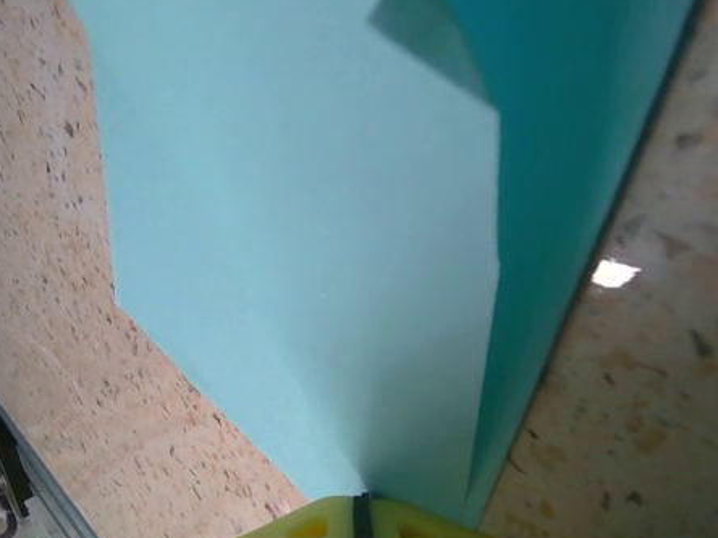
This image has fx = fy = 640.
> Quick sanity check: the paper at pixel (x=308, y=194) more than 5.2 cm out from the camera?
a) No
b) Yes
b)
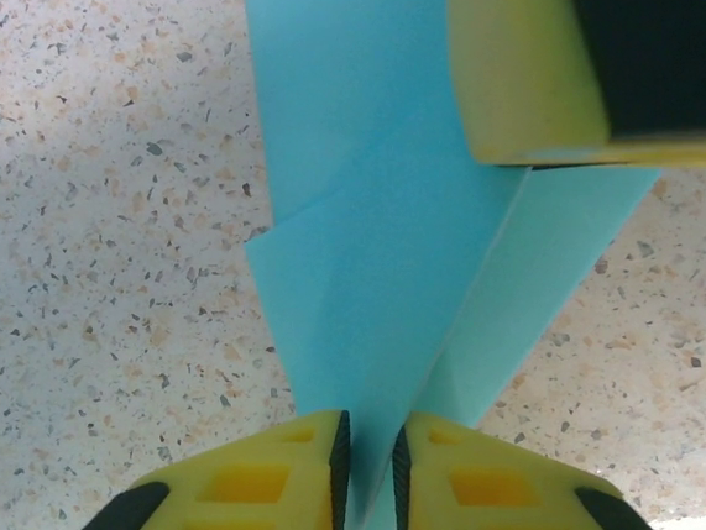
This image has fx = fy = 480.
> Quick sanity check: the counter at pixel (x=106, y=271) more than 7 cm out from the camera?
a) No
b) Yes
b)
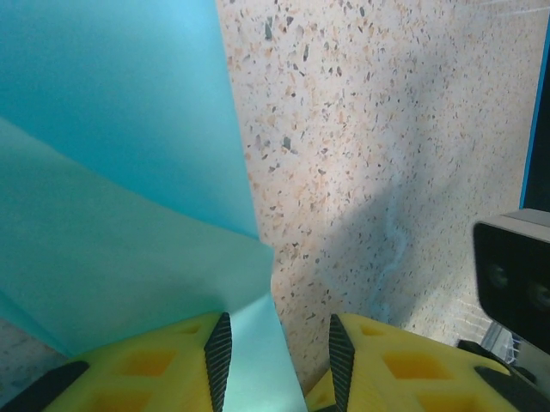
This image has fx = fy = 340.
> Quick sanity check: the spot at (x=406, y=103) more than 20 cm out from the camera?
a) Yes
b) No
b)
